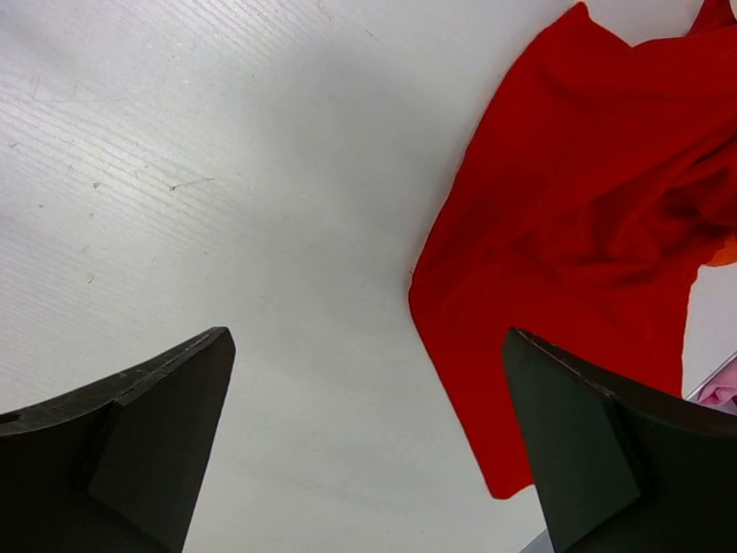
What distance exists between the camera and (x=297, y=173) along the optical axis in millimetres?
230

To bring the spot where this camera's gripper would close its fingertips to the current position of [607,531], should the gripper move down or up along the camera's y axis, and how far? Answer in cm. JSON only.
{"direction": "down", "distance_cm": 2.7}

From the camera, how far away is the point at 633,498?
0.244 feet

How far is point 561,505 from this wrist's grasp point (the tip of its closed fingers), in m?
0.072

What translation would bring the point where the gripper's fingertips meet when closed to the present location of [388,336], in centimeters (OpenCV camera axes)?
(1.5, 1.8, 13.1)

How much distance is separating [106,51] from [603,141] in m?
0.231

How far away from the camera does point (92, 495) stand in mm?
76

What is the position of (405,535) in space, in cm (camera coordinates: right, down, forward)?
(3.3, 20.8, 36.0)

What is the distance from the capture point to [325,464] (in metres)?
0.314

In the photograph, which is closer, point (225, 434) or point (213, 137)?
point (213, 137)

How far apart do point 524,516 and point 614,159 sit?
304 mm

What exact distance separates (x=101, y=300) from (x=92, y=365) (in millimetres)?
43

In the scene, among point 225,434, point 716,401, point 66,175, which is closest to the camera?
point 66,175

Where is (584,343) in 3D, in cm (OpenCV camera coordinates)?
(14.7, 4.6, 30.1)

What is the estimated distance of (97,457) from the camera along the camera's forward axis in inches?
3.06

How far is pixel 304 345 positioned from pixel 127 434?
18.6cm

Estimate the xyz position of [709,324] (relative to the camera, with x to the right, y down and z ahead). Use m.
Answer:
(0.246, 0.035, 0.320)

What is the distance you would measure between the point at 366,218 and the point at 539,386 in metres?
0.149

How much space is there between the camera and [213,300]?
251 millimetres

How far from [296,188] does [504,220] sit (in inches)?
4.23

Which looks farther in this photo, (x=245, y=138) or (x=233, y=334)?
(x=233, y=334)

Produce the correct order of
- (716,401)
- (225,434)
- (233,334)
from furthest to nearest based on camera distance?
1. (716,401)
2. (225,434)
3. (233,334)

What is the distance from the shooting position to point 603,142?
8.53 inches

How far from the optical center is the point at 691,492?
6.1 centimetres

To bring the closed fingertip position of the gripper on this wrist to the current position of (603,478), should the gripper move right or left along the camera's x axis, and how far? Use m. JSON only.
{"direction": "right", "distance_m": 0.045}

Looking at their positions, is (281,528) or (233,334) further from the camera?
(281,528)

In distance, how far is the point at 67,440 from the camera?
0.230 feet
